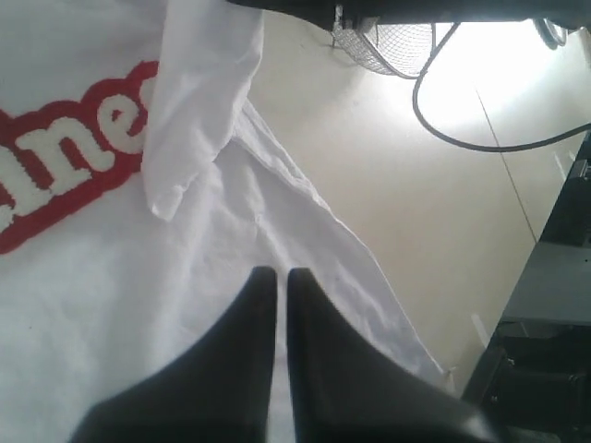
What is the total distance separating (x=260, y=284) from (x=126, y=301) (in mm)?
235

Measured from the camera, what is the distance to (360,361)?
7.1cm

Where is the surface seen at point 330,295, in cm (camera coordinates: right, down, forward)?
(3.7, 9.5, 45.2)

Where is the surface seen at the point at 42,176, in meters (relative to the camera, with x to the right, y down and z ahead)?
(-0.158, -0.015, 0.289)

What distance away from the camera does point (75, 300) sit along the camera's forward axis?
0.29 m

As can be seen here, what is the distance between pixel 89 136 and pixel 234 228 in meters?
0.13

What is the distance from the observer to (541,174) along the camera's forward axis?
929 mm

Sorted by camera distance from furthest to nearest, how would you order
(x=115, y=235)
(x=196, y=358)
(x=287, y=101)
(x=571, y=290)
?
1. (x=571, y=290)
2. (x=287, y=101)
3. (x=115, y=235)
4. (x=196, y=358)

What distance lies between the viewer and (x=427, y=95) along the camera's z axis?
673 mm

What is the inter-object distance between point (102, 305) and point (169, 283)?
48 mm

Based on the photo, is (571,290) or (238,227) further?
(571,290)

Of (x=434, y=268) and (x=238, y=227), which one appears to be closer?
(x=238, y=227)

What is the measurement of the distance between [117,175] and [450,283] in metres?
0.46

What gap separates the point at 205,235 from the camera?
1.187ft

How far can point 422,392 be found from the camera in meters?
0.06

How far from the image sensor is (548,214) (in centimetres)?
91.1

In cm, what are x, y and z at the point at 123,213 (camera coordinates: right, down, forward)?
(-11.9, 0.9, 31.9)

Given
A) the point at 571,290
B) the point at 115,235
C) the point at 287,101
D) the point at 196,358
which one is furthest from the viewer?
the point at 571,290

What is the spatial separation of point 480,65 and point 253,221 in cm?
63.0

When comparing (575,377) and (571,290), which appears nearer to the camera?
(575,377)

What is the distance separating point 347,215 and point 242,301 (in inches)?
16.00

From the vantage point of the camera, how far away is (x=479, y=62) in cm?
83.1

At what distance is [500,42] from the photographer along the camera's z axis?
0.92 m
